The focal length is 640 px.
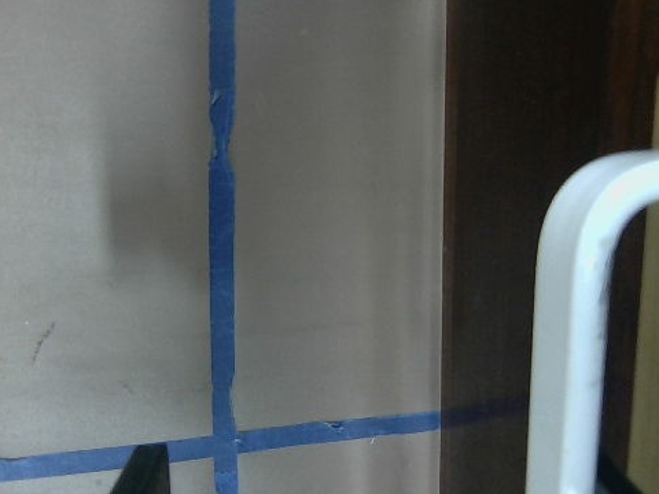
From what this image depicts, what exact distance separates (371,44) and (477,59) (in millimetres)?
44

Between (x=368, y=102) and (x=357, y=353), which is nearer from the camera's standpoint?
(x=368, y=102)

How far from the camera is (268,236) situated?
263 millimetres

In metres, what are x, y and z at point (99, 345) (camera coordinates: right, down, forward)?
(-0.093, 0.040, 0.256)

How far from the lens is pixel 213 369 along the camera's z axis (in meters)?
0.270

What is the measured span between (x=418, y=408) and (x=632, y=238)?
6.61 inches

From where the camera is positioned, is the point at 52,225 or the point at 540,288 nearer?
the point at 540,288

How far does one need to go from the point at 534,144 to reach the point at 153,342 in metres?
0.166

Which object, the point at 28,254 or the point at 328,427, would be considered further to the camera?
the point at 328,427

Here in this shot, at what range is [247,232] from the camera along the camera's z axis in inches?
10.27

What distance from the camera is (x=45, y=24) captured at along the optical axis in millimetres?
226

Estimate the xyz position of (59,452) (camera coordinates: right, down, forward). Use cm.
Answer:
(-11.1, 8.4, 26.1)

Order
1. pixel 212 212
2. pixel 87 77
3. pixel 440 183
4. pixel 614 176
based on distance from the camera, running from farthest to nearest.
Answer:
1. pixel 440 183
2. pixel 212 212
3. pixel 87 77
4. pixel 614 176

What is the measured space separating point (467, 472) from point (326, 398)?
0.068 meters

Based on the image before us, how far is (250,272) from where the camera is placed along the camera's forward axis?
0.868ft

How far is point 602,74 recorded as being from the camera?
0.568ft

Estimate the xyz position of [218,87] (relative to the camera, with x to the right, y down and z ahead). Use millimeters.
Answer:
(-43, -63, 246)

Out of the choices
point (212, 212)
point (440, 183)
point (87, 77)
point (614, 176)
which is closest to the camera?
point (614, 176)

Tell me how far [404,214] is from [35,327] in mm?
158

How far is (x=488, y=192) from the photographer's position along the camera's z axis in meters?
0.239

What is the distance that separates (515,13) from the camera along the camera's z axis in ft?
0.691

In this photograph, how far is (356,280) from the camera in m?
0.277

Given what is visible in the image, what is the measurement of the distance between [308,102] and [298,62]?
16 millimetres
